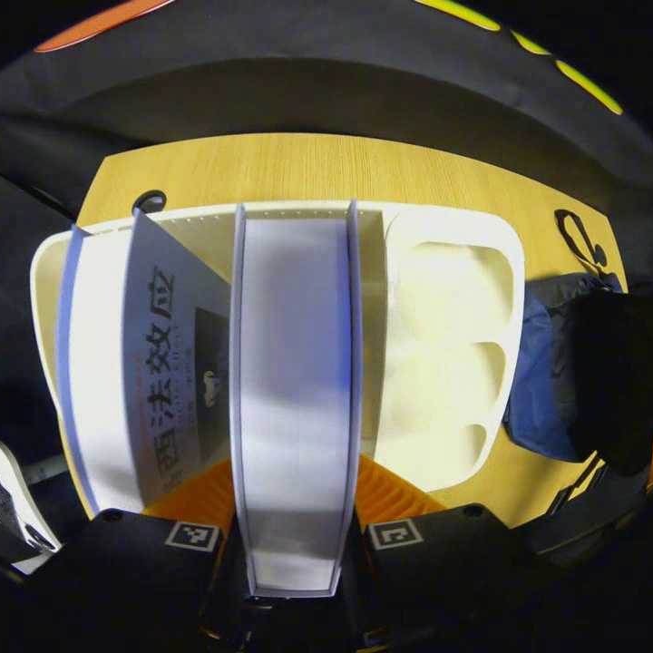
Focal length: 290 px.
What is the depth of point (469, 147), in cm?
30.6
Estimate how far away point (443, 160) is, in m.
0.331
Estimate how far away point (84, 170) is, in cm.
34.5
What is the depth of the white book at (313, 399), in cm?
9.2
